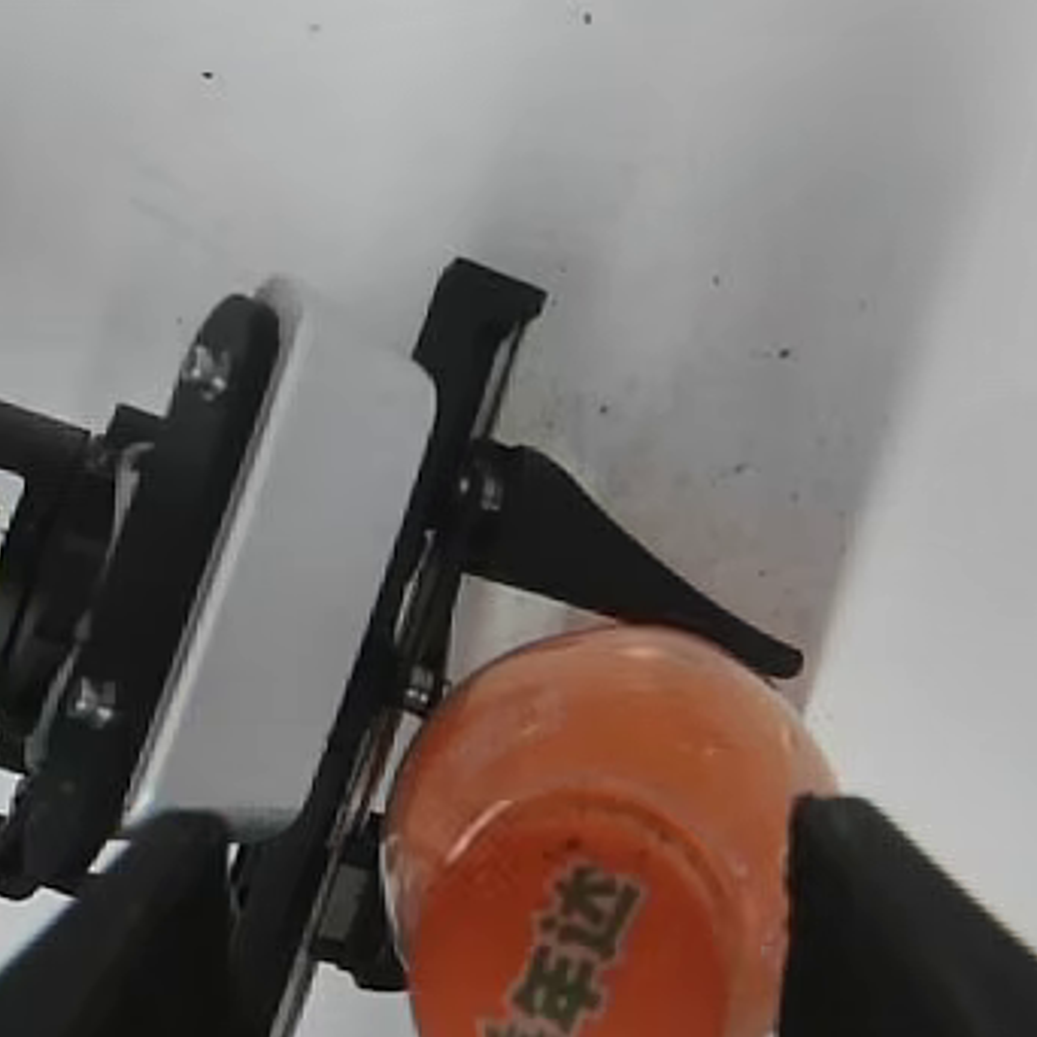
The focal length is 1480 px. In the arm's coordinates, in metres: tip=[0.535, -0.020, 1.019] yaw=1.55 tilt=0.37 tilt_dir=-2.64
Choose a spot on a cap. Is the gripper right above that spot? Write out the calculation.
Cap: at (595, 986)
Going straight down, the gripper lands at: (570, 807)
Offset right in the picture ≈ 0.002 m
Offset up in the picture ≈ -0.018 m
Picture right, in the arm's axes = (cos(yaw), sin(yaw)) = (cos(1.55), sin(1.55)) = (0.021, 1.000)
Picture up, in the arm's axes = (-sin(yaw), cos(yaw)) = (-1.000, 0.021)
Move = offset right * picture right + offset up * picture up = 0.002 * (0.021, 1.000) + (-0.018) * (-1.000, 0.021) = (0.018, 0.002) m
New position = tip + move = (0.535, -0.020) + (0.018, 0.002) = (0.553, -0.018) m
Distance to move = sqrt(0.018^2 + 0.002^2) = 0.018 m
Lined up (within 0.02 m)? 0.018 < 0.02, so yes
